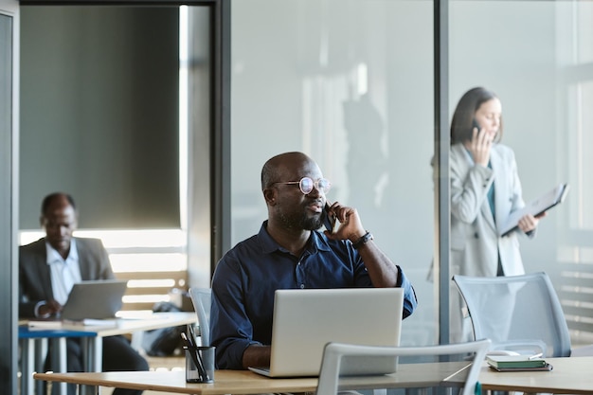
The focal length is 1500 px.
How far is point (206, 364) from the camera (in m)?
4.347
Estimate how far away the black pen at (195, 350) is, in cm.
434.1
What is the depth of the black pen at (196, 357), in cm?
434.1
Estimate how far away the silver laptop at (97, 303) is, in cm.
798.1
